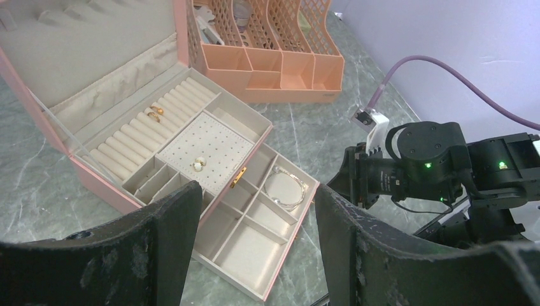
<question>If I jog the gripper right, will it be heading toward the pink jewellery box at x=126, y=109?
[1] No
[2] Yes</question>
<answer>[1] No</answer>
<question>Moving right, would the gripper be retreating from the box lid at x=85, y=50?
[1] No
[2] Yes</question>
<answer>[2] Yes</answer>
